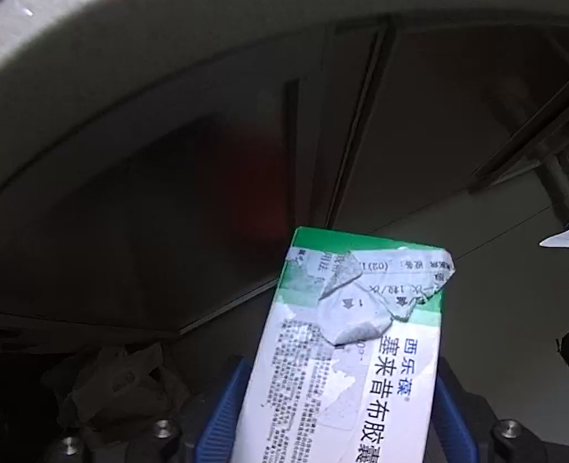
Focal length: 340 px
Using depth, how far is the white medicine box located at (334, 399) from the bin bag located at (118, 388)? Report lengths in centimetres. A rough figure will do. Roughly 57 cm in a straight line.
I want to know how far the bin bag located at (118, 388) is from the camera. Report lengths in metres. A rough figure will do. 0.51 m.
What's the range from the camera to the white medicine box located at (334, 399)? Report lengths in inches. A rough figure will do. About 3 in.
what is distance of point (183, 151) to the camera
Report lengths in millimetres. 192 mm, roughly.
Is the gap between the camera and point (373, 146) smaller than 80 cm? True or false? true
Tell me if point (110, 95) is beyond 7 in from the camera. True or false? false
